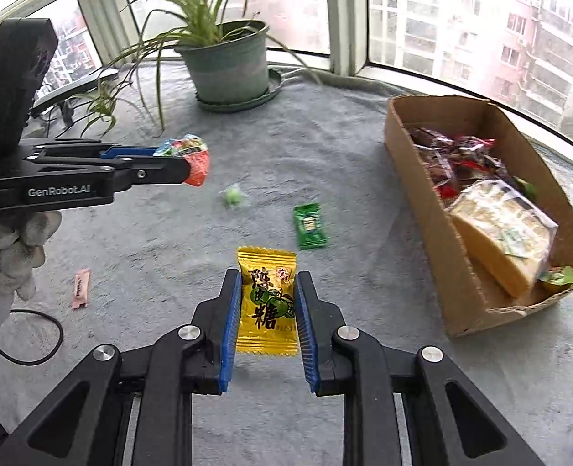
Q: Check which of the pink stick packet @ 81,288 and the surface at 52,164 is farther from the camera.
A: pink stick packet @ 81,288
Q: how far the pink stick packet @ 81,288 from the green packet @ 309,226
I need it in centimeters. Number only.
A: 25.1
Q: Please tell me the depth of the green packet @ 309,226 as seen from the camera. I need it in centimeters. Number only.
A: 26.1
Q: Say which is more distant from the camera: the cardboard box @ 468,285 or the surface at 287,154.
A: surface at 287,154
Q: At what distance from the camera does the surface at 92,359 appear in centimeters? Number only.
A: 5.8
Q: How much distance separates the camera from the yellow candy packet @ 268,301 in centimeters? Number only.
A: 11.7
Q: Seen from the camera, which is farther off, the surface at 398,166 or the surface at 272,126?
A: surface at 272,126
